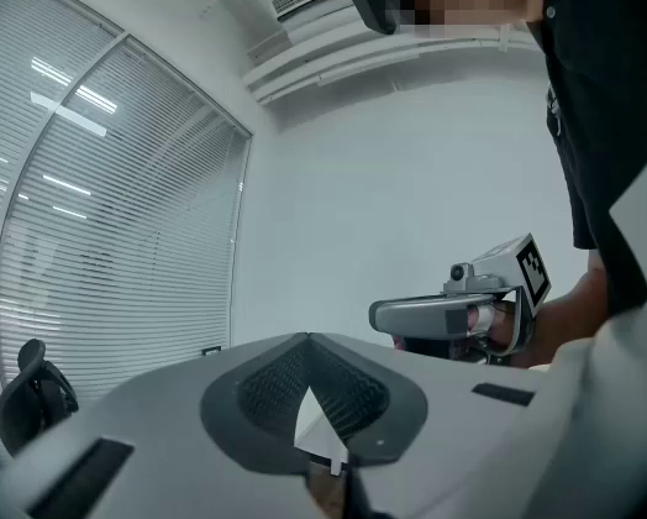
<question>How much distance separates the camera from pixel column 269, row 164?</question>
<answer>About 137.1 centimetres.</answer>
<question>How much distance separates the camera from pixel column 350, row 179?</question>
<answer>About 111.7 centimetres.</answer>
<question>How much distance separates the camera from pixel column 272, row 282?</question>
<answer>About 120.7 centimetres.</answer>
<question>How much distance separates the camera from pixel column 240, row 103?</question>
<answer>About 103.1 centimetres.</answer>
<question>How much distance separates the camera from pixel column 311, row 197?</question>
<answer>About 119.5 centimetres.</answer>
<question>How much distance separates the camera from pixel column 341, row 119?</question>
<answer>About 120.0 centimetres.</answer>
